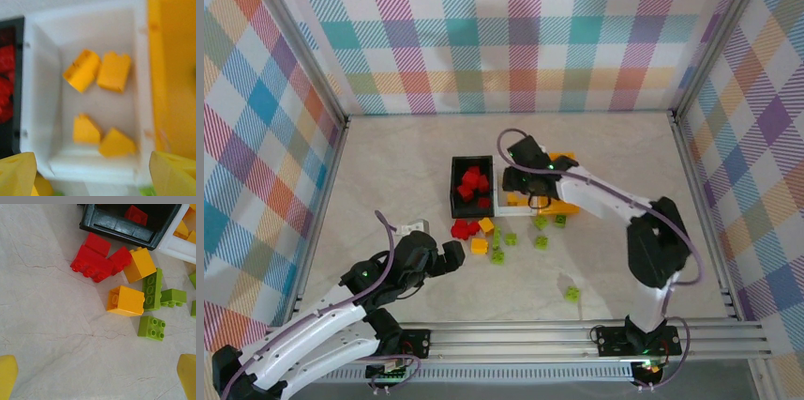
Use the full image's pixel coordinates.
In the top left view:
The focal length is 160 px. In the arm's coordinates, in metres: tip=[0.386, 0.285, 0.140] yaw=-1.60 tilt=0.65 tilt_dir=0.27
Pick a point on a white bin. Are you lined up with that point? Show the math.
White bin: at (42, 102)
Where the gripper would land, going straight down: (109, 143)
Error right in the picture ≈ -0.069 m
Error up in the picture ≈ 0.045 m
Picture right, in the arm's axes = (cos(yaw), sin(yaw)) = (cos(-1.60), sin(-1.60)) = (-0.029, -1.000)
Picture up, in the arm's axes = (-sin(yaw), cos(yaw)) = (1.000, -0.029)
Move = error right · picture right + error up · picture up = -0.069 · (-0.029, -1.000) + 0.045 · (1.000, -0.029) = (0.047, 0.068) m
Goal = tip + move = (0.386, 0.285) + (0.047, 0.068) = (0.433, 0.353) m
Length of the move = √(0.047² + 0.068²) = 0.083 m
Lined up (within 0.02 m)? 0.083 ≥ 0.02, so no
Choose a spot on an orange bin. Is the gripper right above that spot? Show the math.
Orange bin: at (182, 82)
Where the gripper would land, going straight down: (109, 143)
Error right in the picture ≈ 0.088 m
Error up in the picture ≈ 0.070 m
Picture right, in the arm's axes = (cos(yaw), sin(yaw)) = (cos(-1.60), sin(-1.60)) = (-0.029, -1.000)
Picture up, in the arm's axes = (-sin(yaw), cos(yaw)) = (1.000, -0.029)
Move = error right · picture right + error up · picture up = 0.088 · (-0.029, -1.000) + 0.070 · (1.000, -0.029) = (0.067, -0.090) m
Goal = tip + move = (0.386, 0.285) + (0.067, -0.090) = (0.453, 0.195) m
Length of the move = √(0.067² + (-0.090)²) = 0.112 m
Lined up (within 0.02 m)? 0.112 ≥ 0.02, so no
